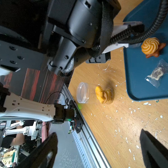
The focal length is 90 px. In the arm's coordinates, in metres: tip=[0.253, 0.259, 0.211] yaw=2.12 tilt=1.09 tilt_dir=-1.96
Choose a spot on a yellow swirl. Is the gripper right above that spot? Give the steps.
Yellow swirl: pixel (150, 45)
Going straight down, the gripper lands at: (163, 126)
Gap right in the image ≈ 0.021 m, after correcting for the viewing angle (in raw pixels, the point is left of the landing spot)
Gap up in the image ≈ 0.175 m
Image right, in the arm's axes = (cos(yaw), sin(yaw)) = (cos(2.12), sin(2.12)) = (-0.522, 0.853)
Image up, in the arm's axes = (-sin(yaw), cos(yaw)) = (-0.853, -0.522)
Move = gap right × image right + gap up × image up = 0.021 × (-0.522, 0.853) + 0.175 × (-0.853, -0.522) = (-0.160, -0.073) m
Goal = tip + move = (0.253, 0.259) + (-0.160, -0.073) = (0.093, 0.186) m
Distance to move = √((-0.160)² + (-0.073)²) = 0.176 m
Lined up (within 0.02 m)? 0.176 ≥ 0.02, so no
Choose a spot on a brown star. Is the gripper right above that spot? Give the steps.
Brown star: pixel (157, 55)
Going straight down, the gripper lands at: (163, 126)
Gap right in the image ≈ 0.024 m, after correcting for the viewing angle (in raw pixels, the point is left of the landing spot)
Gap up in the image ≈ 0.164 m
Image right, in the arm's axes = (cos(yaw), sin(yaw)) = (cos(2.12), sin(2.12)) = (-0.522, 0.853)
Image up, in the arm's axes = (-sin(yaw), cos(yaw)) = (-0.853, -0.522)
Move = gap right × image right + gap up × image up = 0.024 × (-0.522, 0.853) + 0.164 × (-0.853, -0.522) = (-0.152, -0.065) m
Goal = tip + move = (0.253, 0.259) + (-0.152, -0.065) = (0.101, 0.194) m
Distance to move = √((-0.152)² + (-0.065)²) = 0.165 m
Lined up (within 0.02 m)? 0.165 ≥ 0.02, so no
